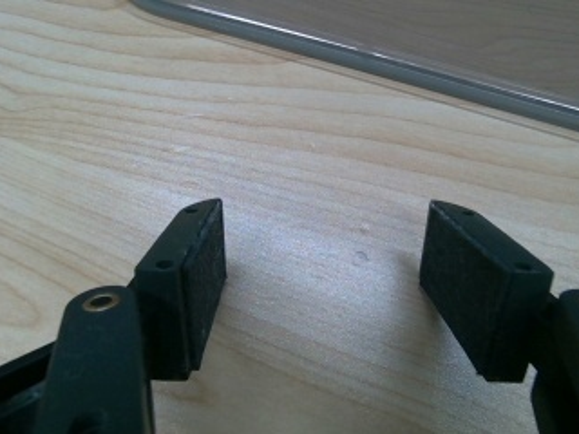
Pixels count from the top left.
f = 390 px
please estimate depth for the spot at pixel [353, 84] It's roughly 14.4 cm from the lens.
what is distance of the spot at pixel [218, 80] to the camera Close to 14.5 cm.
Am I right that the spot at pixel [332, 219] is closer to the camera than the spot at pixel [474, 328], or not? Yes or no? no
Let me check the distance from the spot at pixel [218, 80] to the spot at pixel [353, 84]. They're about 5.0 cm apart.
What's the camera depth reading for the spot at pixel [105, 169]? 12.6 cm, roughly.
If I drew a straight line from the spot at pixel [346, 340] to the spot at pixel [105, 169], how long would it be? My estimate is 9.1 cm.
